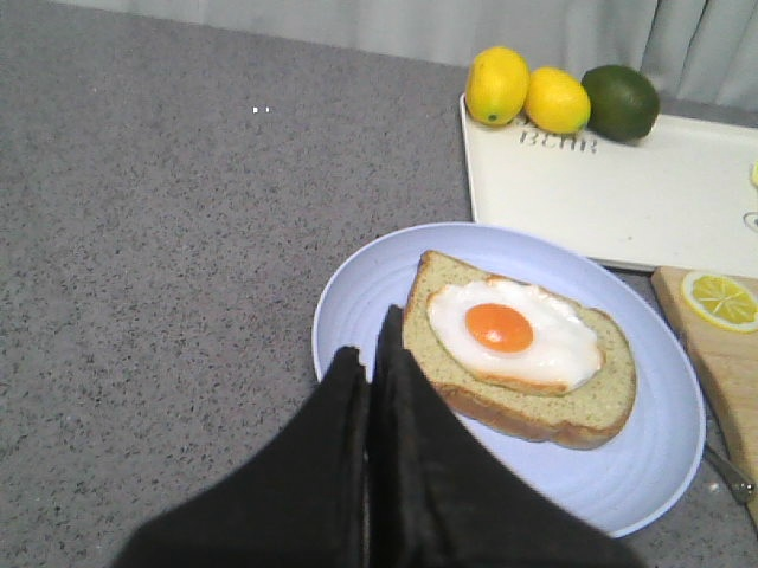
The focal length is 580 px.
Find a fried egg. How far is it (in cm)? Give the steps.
Location: (519, 337)
Opposite edges: (428, 316), (600, 354)
Apparent size = sqrt((600 - 428)^2 + (354 - 316)^2) = 176 px
Real size: about 10.3 cm
Depth = focal length * real size / apparent size = 580 * 10.3 / 176 = 33.9 cm
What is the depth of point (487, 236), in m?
0.424
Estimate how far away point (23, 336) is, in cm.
34.2
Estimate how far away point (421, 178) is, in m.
0.518
